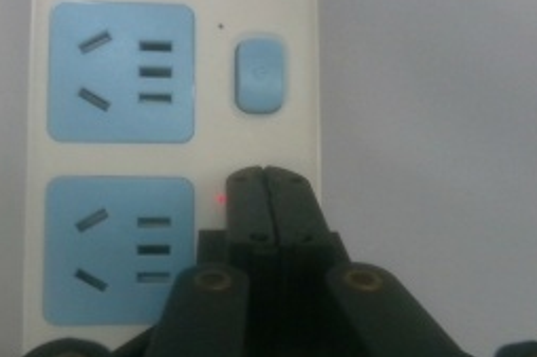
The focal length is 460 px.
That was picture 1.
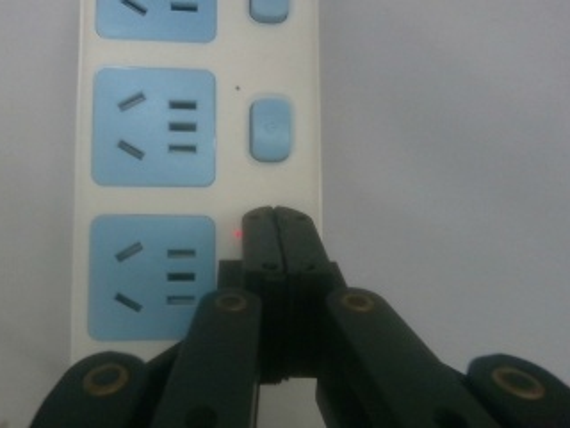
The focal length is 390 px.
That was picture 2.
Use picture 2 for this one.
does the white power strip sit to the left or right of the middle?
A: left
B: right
A

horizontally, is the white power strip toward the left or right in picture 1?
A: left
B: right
A

